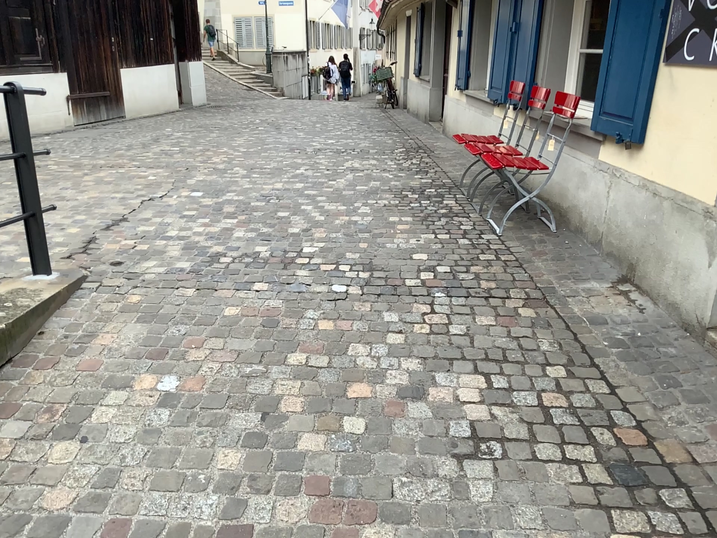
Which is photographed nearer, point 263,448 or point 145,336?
point 263,448

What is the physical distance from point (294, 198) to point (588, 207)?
2.34m

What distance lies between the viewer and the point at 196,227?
4250 millimetres

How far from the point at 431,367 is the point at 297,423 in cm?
66

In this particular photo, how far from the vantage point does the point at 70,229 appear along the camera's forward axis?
409 centimetres

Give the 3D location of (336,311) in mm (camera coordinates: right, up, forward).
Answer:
(-82, -210, 2990)

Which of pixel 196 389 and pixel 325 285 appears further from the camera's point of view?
pixel 325 285

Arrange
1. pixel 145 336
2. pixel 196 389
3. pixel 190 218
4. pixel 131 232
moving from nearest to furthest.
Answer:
pixel 196 389 < pixel 145 336 < pixel 131 232 < pixel 190 218

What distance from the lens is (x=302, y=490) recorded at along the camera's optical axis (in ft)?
6.12

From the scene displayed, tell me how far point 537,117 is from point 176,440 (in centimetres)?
344

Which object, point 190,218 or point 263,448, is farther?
point 190,218

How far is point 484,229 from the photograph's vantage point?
418 cm

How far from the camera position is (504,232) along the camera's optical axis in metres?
4.12

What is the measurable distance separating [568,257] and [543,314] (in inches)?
32.4

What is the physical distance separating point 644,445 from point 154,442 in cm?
170

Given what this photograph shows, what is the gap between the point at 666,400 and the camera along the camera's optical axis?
2.30 metres

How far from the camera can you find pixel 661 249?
2.90m

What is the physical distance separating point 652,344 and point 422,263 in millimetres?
1363

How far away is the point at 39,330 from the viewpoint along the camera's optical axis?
2.76 metres

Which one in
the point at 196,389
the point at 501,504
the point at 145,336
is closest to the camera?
the point at 501,504

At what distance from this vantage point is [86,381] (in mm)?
2398

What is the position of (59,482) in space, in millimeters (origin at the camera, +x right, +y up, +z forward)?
(-923, -668, 1869)

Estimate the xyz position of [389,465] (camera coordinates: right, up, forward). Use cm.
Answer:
(12, -65, 197)
